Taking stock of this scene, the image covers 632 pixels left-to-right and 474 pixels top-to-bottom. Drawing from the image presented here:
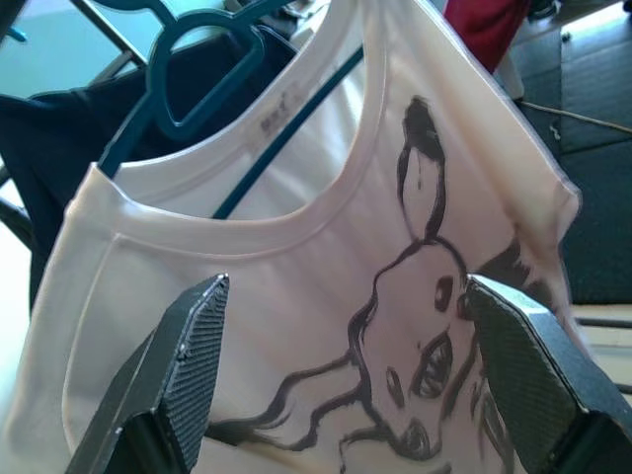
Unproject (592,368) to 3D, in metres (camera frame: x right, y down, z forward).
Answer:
(0.052, 0.026, 0.074)

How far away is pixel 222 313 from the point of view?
10.7 cm

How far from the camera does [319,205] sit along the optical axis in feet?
0.777

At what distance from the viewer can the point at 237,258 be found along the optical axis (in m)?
0.211

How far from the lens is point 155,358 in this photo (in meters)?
0.077

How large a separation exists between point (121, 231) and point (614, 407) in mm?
174

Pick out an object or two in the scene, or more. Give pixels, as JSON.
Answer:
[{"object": "teal hanger", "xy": [213, 59]}]

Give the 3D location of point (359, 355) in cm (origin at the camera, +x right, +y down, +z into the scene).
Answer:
(3.0, 8.3, 26.6)

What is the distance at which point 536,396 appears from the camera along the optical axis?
0.254 ft

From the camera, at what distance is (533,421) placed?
79mm

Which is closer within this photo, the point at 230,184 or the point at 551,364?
the point at 551,364

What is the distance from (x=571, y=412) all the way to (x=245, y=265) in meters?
0.168

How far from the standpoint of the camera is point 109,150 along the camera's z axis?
17.2 cm

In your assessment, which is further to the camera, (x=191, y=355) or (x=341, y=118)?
(x=341, y=118)

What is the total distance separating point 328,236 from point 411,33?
13.3 cm

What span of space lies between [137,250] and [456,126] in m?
0.205

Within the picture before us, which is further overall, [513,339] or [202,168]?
[202,168]

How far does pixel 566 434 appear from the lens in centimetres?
6.9
